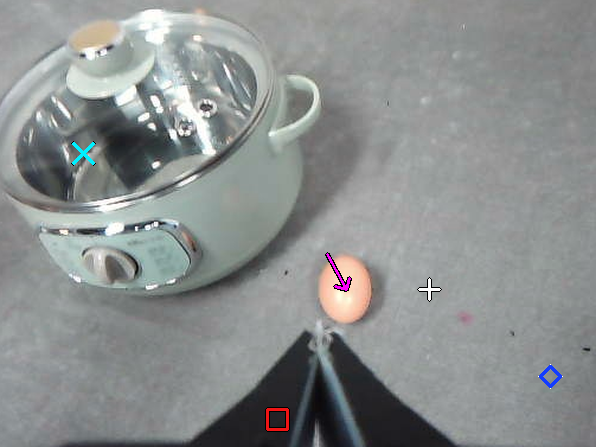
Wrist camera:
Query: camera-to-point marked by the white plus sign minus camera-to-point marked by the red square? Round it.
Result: Approximately 35 centimetres.
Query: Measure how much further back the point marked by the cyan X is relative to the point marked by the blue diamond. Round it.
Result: Approximately 12 centimetres.
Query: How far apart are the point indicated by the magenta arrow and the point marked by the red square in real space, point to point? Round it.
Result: Approximately 33 centimetres.
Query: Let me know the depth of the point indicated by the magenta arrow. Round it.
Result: Approximately 41 centimetres.
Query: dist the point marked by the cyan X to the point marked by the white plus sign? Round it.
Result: Approximately 33 centimetres.
